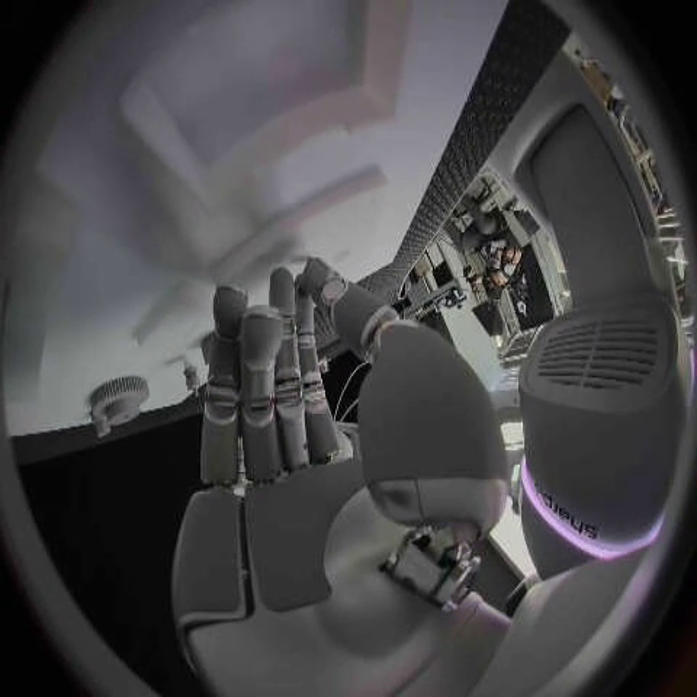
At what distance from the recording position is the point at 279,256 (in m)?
0.118

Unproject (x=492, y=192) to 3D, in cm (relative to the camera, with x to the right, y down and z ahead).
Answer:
(178.4, -148.0, 164.1)

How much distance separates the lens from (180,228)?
0.060m

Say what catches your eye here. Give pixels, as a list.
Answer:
- gear (119,397)
- board (218,145)

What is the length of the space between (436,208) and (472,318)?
364.0 centimetres

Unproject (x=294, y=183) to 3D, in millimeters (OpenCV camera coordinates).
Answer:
(-23, -61, 77)

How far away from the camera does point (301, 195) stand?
0.085 m

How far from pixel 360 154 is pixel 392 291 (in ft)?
1.343

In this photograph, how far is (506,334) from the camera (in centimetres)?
281.8

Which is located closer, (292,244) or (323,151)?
(323,151)

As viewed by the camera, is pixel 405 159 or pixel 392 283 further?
pixel 392 283

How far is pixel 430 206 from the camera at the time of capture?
0.171 meters

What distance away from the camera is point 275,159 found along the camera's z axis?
0.201 ft

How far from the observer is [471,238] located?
6.343ft

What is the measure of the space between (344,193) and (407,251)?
193 mm

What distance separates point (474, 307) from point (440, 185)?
3.522 m

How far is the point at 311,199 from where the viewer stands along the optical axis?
0.091 meters
